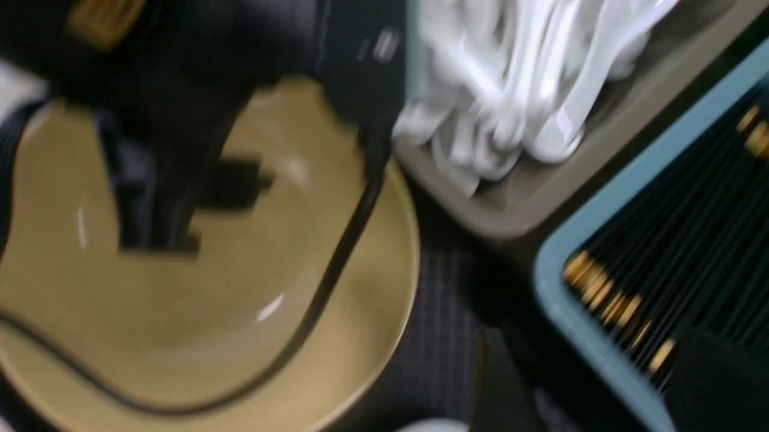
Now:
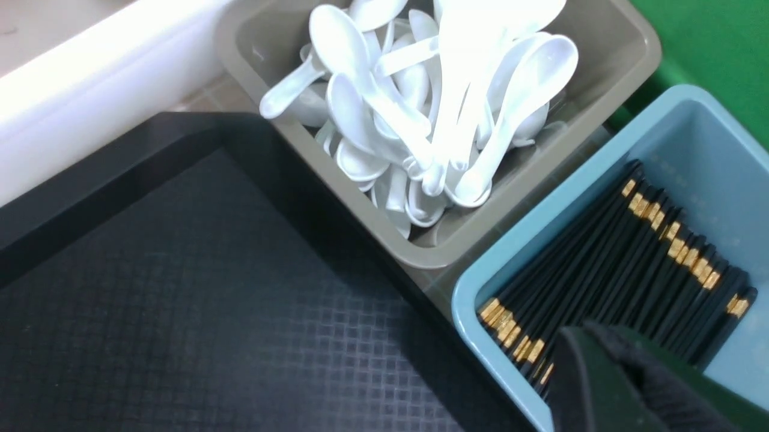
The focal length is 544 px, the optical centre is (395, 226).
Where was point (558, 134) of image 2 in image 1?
[668, 61]
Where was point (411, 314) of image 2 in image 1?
[482, 277]
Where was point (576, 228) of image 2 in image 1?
[680, 170]
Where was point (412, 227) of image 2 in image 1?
[480, 181]
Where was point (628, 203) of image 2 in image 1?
[743, 140]
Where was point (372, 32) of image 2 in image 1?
out of view
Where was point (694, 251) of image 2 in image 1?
out of view
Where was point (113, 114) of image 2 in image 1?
hidden
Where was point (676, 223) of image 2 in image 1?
out of view
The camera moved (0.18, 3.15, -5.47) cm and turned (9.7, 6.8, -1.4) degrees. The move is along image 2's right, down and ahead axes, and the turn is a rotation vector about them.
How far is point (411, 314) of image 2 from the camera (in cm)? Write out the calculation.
Same point in image 1: (482, 277)
Lens distortion: small
Corrected for the turn = (482, 277) rotated by (-9.7, -6.8, 1.4) degrees = (416, 373)
Shift in y = 373 - 314 = 59 px
Pixels from centre = 373 - 226 = 147 px
Depth = (focal length * move down - pixels from centre * move ahead) / shift = (544 * 3.15 - 147 * (-5.47)) / 59 = (1713.6 - (-804.09)) / 59 = 2517.69 / 59 = 42.7 cm
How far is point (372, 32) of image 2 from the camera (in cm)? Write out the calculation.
Same point in image 1: out of view, so can't triangulate
Estimated depth ~ 44.4 cm
